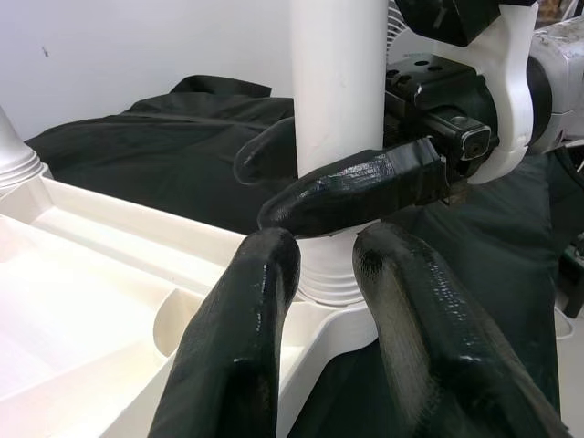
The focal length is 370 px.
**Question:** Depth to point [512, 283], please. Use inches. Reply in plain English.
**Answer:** Point [512, 283] lies at roughly 9.4 in from the camera.

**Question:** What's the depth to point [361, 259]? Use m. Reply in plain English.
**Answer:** Seen from the camera, point [361, 259] lies at a depth of 0.093 m.

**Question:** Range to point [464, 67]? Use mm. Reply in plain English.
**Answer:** The distance between the lens and point [464, 67] is 148 mm.

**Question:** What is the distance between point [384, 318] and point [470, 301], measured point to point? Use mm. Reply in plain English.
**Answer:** The actual distance between point [384, 318] and point [470, 301] is close to 18 mm.

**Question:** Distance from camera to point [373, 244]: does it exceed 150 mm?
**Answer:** No

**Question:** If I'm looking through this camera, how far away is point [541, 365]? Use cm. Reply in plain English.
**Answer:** The distance between the lens and point [541, 365] is 19.3 cm.

